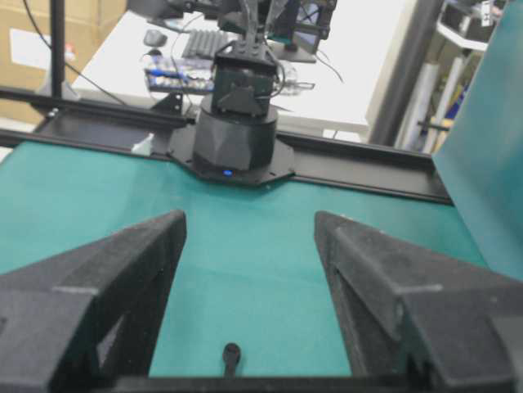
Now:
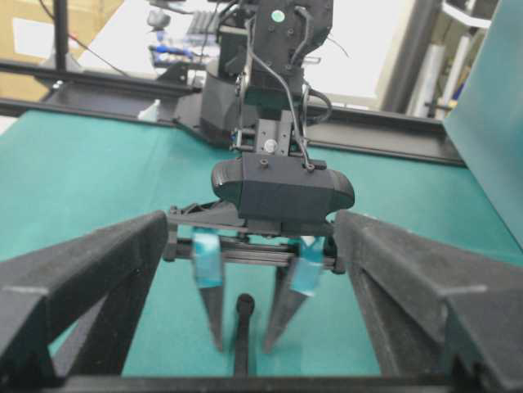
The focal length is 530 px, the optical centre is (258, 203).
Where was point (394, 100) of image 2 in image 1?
[387, 117]
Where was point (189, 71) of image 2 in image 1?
[184, 97]
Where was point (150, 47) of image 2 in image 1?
[146, 70]
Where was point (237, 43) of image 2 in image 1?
[230, 81]
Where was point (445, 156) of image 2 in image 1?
[433, 193]
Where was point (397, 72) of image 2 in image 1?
[391, 90]
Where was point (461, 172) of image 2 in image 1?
[447, 210]
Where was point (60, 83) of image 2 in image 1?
[56, 110]
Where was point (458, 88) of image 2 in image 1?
[451, 107]
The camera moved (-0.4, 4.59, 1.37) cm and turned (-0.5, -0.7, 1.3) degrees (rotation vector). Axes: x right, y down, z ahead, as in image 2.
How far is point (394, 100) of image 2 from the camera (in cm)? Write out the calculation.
In image 1: (387, 117)
Lens distortion: small
Corrected for the turn = (387, 117) rotated by (0.5, 0.7, -1.3) degrees = (392, 109)
Parallax in y = 109 - 100 = 9 px, too small to triangulate
Estimated depth ≈ 275.4 cm
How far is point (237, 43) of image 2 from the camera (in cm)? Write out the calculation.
In image 1: (230, 81)
Lens distortion: small
Corrected for the turn = (230, 81) rotated by (0.5, 0.7, -1.3) degrees = (234, 77)
Parallax in y = 77 - 43 = 34 px
Pixels from centre = 77 - 203 = -126 px
Depth = (focal length * move down - pixels from centre * move ahead) / parallax = (530 * 4.59 - (-126) * 1.37) / 34 = (2432.7 - (-172.62)) / 34 = 2605.32 / 34 = 76.6 cm
